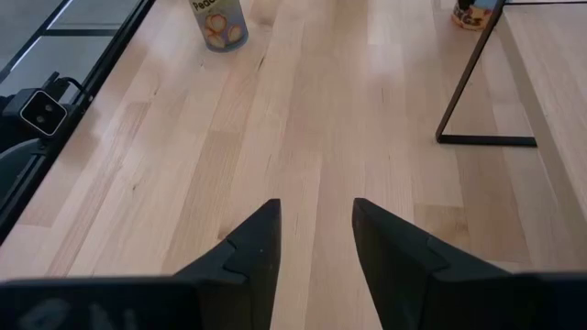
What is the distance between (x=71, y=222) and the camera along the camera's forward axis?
12.75 inches

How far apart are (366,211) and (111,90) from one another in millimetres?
455

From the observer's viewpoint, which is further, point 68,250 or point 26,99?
point 26,99

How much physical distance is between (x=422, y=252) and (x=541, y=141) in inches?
5.75

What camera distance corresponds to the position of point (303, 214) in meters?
0.30

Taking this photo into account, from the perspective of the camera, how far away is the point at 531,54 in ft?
0.59

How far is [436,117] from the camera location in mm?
343

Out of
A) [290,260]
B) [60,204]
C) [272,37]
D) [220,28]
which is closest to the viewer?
[290,260]

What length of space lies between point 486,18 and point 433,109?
0.546 feet

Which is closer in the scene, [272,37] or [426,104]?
[426,104]

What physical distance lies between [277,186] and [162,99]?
214 millimetres

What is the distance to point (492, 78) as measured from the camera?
0.36 m

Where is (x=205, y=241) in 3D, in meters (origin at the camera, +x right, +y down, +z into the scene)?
(-0.088, 0.077, 0.297)

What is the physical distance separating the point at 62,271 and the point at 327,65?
0.39 m

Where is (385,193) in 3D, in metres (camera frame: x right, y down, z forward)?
(0.095, 0.029, 0.303)

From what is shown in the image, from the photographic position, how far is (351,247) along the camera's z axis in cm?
27.9

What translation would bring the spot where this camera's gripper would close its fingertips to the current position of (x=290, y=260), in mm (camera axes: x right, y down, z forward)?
(-13, 72, 170)

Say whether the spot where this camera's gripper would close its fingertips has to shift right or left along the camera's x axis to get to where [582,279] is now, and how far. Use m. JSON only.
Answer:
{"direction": "right", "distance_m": 0.022}

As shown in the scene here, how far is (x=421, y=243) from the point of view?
0.228 ft

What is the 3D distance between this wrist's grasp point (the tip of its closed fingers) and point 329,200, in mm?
199

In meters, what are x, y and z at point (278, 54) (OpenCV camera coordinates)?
(-0.021, -0.159, 0.424)

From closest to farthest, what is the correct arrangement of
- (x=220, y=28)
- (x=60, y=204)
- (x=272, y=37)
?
(x=60, y=204) < (x=220, y=28) < (x=272, y=37)

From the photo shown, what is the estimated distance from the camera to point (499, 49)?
38.6 centimetres

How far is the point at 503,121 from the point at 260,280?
37.0 cm

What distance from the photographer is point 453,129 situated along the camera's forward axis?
0.33 m

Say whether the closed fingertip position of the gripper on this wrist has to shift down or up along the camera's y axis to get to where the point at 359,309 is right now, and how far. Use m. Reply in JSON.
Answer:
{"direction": "down", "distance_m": 0.105}

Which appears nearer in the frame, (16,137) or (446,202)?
(446,202)
